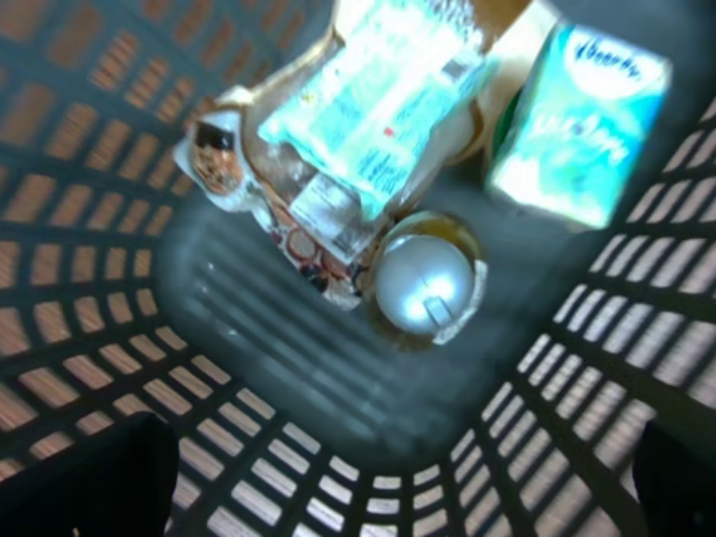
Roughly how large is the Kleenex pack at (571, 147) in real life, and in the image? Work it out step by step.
Actual size ≈ 7.5 cm
Opposite edges: (545, 212), (616, 39)
Apparent size = √((616 − 545)² + (212 − 39)²) = 187 px
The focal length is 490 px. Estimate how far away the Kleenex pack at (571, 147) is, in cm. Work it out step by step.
Distance = focal length × actual size / apparent size = 490 × 7.5 / 187 = 19.7 cm
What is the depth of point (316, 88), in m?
0.251
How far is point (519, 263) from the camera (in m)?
0.310
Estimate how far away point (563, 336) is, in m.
0.264
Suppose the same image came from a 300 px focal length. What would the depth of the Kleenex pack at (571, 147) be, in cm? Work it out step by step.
Distance = focal length × actual size / apparent size = 300 × 7.5 / 187 = 12.0 cm
